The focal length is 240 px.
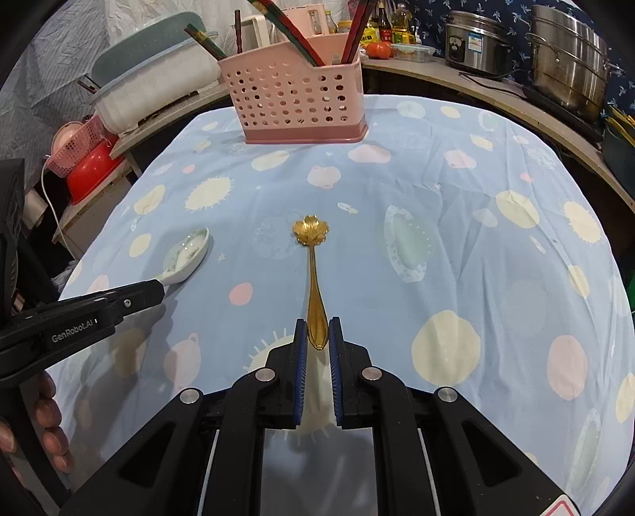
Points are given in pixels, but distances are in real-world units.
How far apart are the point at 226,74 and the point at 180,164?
16.4 centimetres

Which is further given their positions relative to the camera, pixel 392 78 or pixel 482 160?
pixel 392 78

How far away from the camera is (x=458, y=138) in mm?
264

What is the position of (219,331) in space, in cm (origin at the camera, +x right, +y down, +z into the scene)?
(-7.0, 4.5, 15.9)

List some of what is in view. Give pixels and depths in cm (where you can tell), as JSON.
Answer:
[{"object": "pink perforated utensil holder", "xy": [295, 99], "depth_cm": 25.9}, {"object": "red basin", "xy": [91, 170]}, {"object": "ceramic spoon", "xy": [184, 254], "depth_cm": 20.7}, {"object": "gold spoon", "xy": [313, 254], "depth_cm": 18.7}]

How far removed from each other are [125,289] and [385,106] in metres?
0.409

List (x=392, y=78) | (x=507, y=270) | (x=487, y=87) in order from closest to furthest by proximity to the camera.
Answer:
(x=507, y=270) → (x=487, y=87) → (x=392, y=78)

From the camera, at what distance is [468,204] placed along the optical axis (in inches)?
7.48

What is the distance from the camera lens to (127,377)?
0.138 m

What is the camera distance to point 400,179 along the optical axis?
0.740 ft

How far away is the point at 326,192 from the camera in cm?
22.8

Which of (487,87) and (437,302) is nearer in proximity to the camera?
(437,302)

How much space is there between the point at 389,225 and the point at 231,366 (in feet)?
0.518

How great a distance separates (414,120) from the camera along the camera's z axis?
297mm

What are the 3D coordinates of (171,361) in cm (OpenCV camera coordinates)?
(-10.9, 7.0, 14.7)

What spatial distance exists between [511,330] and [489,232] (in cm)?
8.4

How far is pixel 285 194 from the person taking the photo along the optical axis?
9.28 inches

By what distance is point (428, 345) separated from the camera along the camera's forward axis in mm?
133
